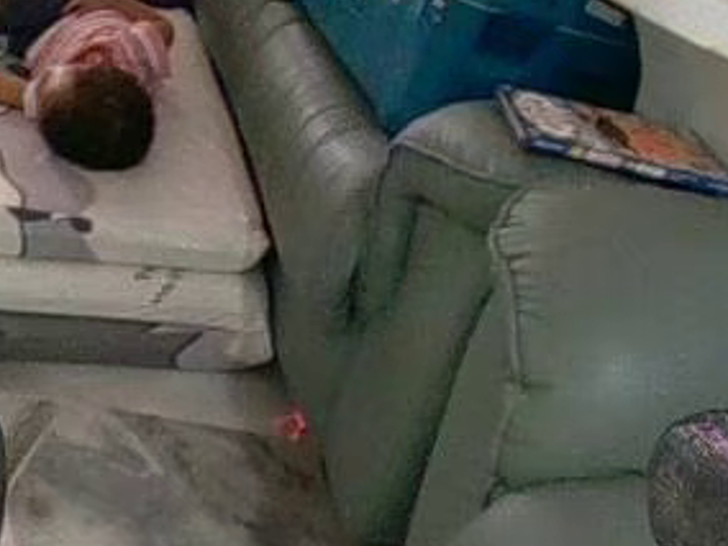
Estimate the real-world distance between point (273, 493) and the small red scrap at pixel (296, 426).
Options: 0.01 m | 0.03 m | 0.12 m | 0.05 m
=> 0.12 m
Estimate the real-world distance between point (560, 352) and point (267, 260).
Options: 0.43 m | 0.75 m
=> 0.75 m
Estimate the real-world distance between point (444, 383) and point (472, 383).
Options: 0.07 m | 0.12 m | 0.22 m | 0.40 m
=> 0.12 m
Estimate the real-world distance between point (524, 67) and point (111, 111).
Options: 1.19 m | 0.28 m | 0.58 m
=> 0.58 m
Depth to the small red scrap at pixel (296, 426), please.
Options: 0.68 m | 1.38 m | 5.57 m | 2.77 m
=> 1.38 m
What depth would a depth sensor at the camera report for point (524, 67)?
Options: 1.94 m | 1.15 m | 3.27 m | 0.68 m
=> 1.15 m
Which is nearer to the camera, would you say: point (472, 383) or point (267, 260)?
Options: point (472, 383) | point (267, 260)
=> point (472, 383)
Where along the depth axis is point (560, 352), counting from the camera?
Options: 0.76 m | 1.11 m | 1.62 m
=> 0.76 m
